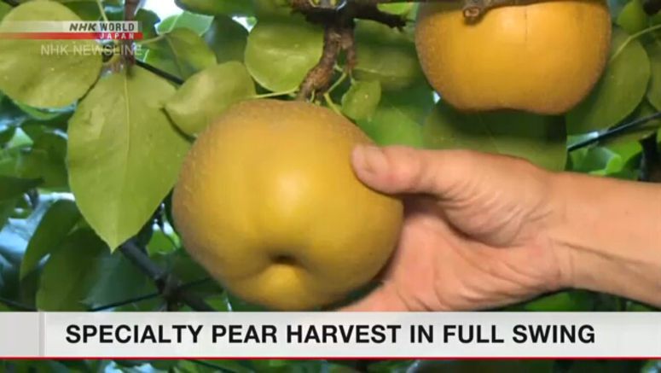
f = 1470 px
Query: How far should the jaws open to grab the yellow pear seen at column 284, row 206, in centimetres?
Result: 11.9 cm.
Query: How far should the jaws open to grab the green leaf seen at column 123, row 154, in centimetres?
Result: 6.7 cm.
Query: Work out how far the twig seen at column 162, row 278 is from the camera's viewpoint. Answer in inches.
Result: 40.0 in.
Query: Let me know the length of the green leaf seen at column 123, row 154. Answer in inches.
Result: 4.2 in.
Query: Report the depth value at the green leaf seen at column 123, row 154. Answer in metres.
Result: 0.860 m.
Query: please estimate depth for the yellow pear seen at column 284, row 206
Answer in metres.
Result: 0.766 m.
